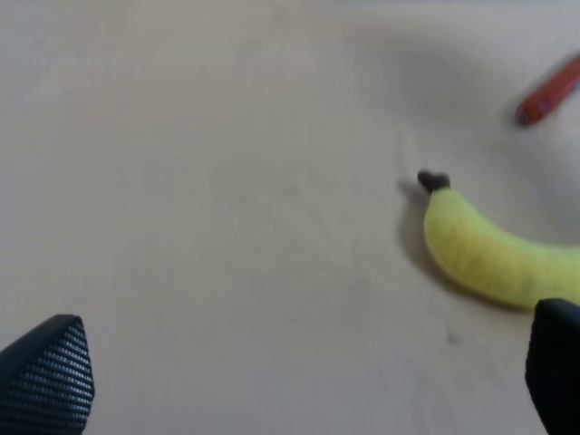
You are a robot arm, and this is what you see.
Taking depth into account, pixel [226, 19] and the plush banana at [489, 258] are 38.0 centimeters apart.
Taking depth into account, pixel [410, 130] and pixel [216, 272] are 23.8 centimeters apart.
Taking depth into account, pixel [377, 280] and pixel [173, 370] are 16.6 centimeters apart.
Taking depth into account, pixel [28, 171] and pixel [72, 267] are 10.4 centimeters apart.
